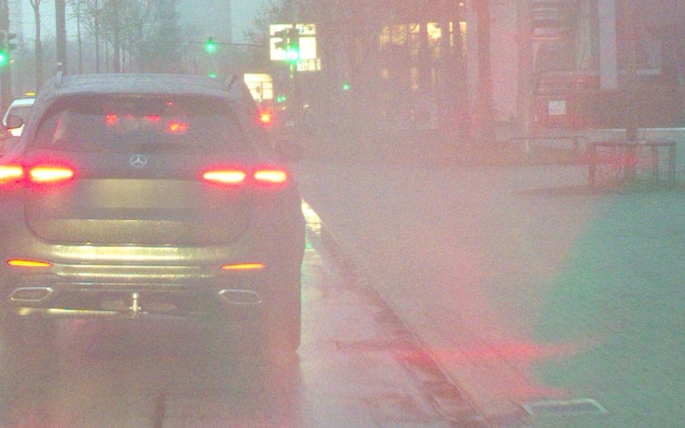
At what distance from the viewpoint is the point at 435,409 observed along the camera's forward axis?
12.8 metres

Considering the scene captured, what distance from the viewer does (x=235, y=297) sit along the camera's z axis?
12.9m

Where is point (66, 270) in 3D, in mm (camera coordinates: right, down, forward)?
(-1470, 302, 12880)

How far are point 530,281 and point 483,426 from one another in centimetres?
552

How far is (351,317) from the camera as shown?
12.9 m

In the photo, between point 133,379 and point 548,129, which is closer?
point 133,379

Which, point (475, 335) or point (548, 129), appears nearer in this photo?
point (475, 335)

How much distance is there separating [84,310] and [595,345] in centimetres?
310

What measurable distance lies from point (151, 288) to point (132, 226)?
0.34 m

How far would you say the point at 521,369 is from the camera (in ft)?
43.0

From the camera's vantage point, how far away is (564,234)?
23587 mm

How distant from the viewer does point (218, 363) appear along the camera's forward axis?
12.9m

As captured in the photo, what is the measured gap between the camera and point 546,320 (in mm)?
15788

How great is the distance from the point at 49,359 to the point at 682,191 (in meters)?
18.9

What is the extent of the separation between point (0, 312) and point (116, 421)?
33.6 inches

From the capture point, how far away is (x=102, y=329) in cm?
1285

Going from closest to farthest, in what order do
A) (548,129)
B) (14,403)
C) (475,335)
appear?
(14,403) < (475,335) < (548,129)

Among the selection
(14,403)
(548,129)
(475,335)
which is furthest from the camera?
(548,129)

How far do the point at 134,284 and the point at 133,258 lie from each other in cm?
14

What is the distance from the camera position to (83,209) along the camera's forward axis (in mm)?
12806

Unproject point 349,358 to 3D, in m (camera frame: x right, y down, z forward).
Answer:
(0.04, 0.76, 12.96)

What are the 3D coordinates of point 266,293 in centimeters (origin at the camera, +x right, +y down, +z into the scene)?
(-40, 42, 1291)

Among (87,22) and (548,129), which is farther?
(548,129)
